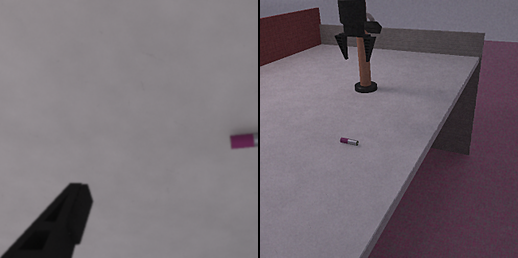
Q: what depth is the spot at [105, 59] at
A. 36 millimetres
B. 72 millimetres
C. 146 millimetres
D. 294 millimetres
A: D
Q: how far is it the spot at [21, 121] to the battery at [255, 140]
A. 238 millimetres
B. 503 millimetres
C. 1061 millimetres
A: A
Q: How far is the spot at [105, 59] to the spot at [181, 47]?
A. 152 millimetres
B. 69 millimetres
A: B
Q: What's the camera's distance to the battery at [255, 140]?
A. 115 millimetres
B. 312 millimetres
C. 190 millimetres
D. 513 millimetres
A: B
